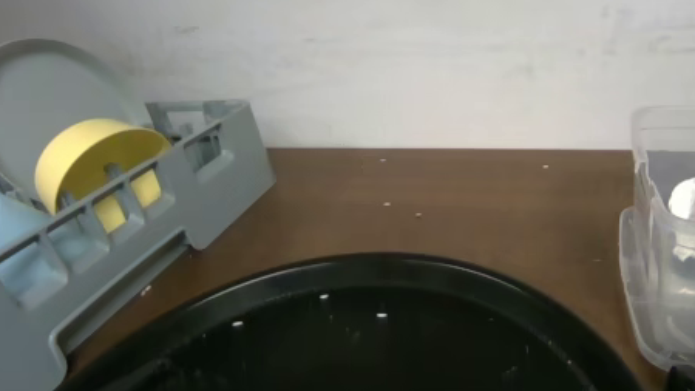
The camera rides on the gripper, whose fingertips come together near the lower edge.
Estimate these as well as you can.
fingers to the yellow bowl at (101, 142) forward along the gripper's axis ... 0.334 metres.
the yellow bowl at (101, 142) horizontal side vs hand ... Left.
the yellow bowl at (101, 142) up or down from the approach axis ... Down.
